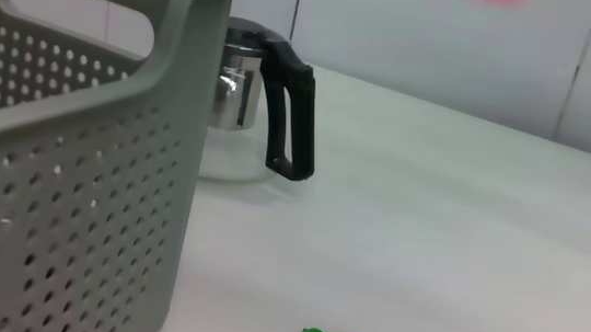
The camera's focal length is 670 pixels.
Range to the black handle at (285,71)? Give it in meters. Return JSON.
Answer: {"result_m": 0.501}
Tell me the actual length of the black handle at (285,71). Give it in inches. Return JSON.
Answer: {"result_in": 4.2}
